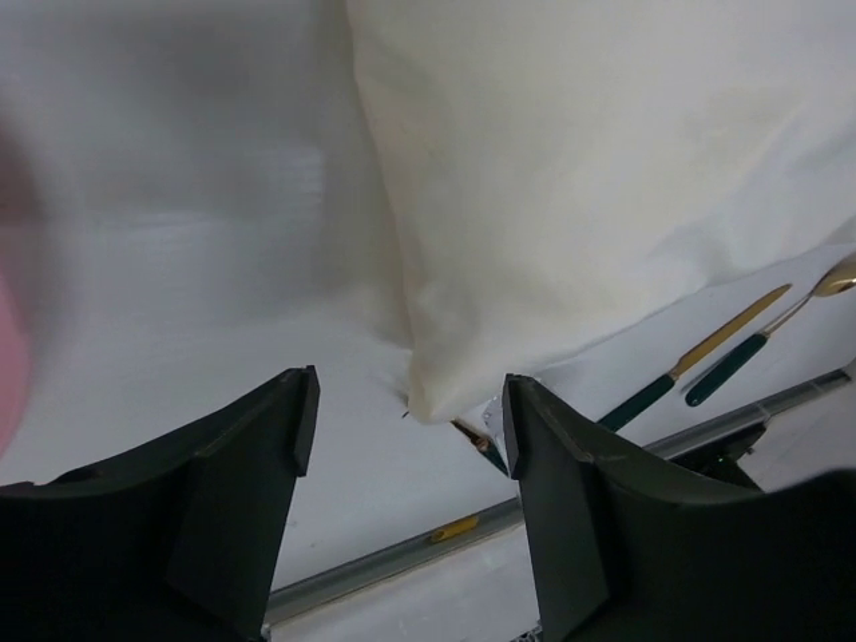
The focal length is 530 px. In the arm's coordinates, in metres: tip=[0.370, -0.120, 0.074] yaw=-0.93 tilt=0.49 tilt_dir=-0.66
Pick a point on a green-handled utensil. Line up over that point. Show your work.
Green-handled utensil: pixel (644, 400)
Spot straight below the gripper: (334, 267)
Gap right in the picture ≈ 0.226 m
Gap up in the picture ≈ -0.204 m
Picture right, in the arm's axes = (cos(yaw), sin(yaw)) = (cos(-0.93), sin(-0.93)) = (0.598, -0.802)
Picture up, in the arm's axes = (-sin(yaw), cos(yaw)) = (0.802, 0.598)
Move = gap right · picture right + gap up · picture up = 0.226 · (0.598, -0.802) + (-0.204) · (0.802, 0.598) = (-0.028, -0.303) m
Goal = tip + move = (0.370, -0.120) + (-0.028, -0.303) = (0.342, -0.423) m
Length of the move = √((-0.028)² + (-0.303)²) = 0.304 m
Lined up before the move (within 0.02 m)? 0.304 ≥ 0.02, so no
